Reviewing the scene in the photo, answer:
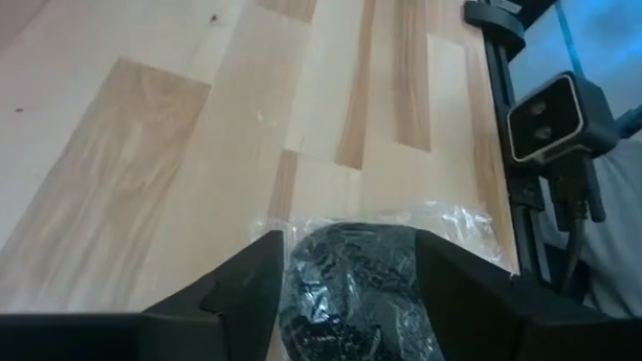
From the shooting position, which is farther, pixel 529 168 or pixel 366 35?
pixel 366 35

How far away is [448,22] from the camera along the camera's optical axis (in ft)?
0.905

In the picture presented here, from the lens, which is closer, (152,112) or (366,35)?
(152,112)

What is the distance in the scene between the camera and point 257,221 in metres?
0.154

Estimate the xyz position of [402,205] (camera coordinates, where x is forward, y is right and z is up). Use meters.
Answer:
(0.182, 0.044, -0.014)

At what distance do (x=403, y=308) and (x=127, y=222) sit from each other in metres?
0.119

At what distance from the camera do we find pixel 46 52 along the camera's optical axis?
15.9cm

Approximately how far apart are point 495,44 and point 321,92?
0.182 m

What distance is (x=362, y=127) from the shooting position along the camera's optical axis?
0.198 meters

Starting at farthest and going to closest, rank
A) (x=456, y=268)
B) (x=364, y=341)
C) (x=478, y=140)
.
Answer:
(x=478, y=140) → (x=364, y=341) → (x=456, y=268)

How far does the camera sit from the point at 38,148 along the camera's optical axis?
13.9 cm

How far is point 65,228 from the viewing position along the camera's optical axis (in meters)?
0.129

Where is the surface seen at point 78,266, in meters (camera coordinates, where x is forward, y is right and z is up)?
(0.125, -0.091, -0.032)

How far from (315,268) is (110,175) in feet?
0.314

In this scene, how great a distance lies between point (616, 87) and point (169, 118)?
2809 mm

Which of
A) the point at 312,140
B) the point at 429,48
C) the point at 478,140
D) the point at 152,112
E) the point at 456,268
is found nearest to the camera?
the point at 456,268

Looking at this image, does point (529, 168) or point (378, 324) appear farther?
point (529, 168)

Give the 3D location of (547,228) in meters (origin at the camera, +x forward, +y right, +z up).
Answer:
(0.196, 0.133, -0.028)

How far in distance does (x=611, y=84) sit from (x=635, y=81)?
26.9cm

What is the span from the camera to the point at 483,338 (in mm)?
68

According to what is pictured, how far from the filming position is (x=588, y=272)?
1.933ft

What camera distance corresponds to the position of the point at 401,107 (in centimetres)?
21.5

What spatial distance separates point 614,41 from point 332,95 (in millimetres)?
3133
